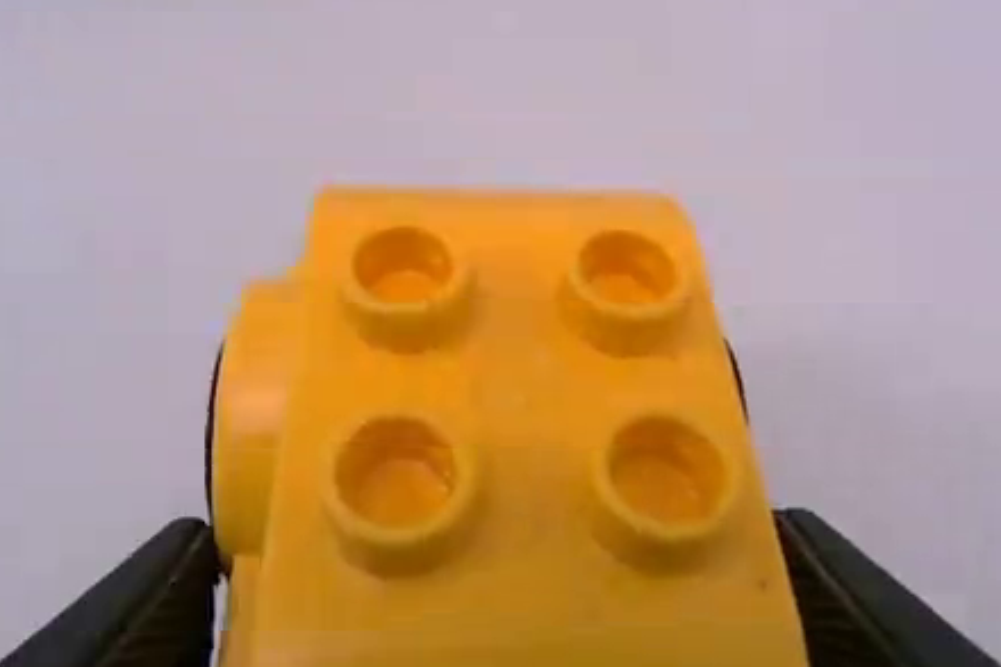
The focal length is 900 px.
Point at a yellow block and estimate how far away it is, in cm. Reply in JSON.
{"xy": [492, 524], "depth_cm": 6.4}
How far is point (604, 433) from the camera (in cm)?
6.8
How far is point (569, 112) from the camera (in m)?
0.192
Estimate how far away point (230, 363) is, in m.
0.084
